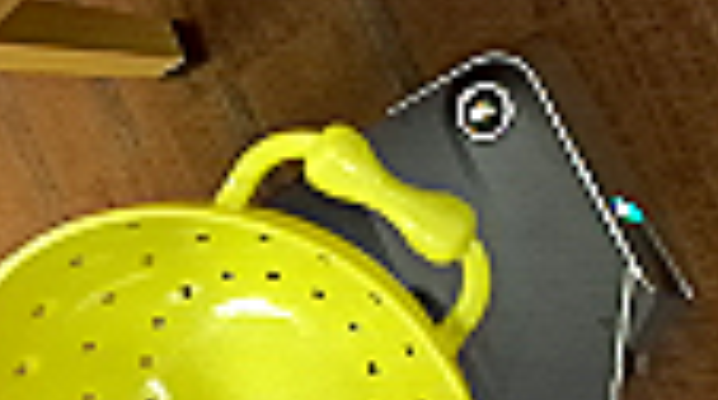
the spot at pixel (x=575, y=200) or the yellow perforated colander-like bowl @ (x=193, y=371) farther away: spot at pixel (x=575, y=200)
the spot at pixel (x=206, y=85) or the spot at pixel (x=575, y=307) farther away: spot at pixel (x=206, y=85)
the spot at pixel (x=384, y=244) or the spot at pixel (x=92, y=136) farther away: spot at pixel (x=92, y=136)
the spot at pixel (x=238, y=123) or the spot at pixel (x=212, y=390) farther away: spot at pixel (x=238, y=123)
